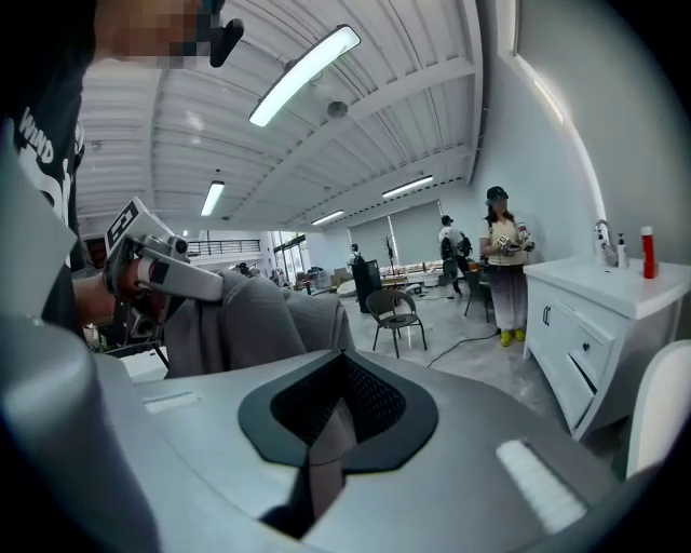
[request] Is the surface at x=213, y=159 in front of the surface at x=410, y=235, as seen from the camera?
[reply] Yep
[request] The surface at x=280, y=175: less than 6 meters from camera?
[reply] Yep
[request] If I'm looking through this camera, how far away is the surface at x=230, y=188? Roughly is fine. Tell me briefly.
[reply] 2.4 meters, roughly.
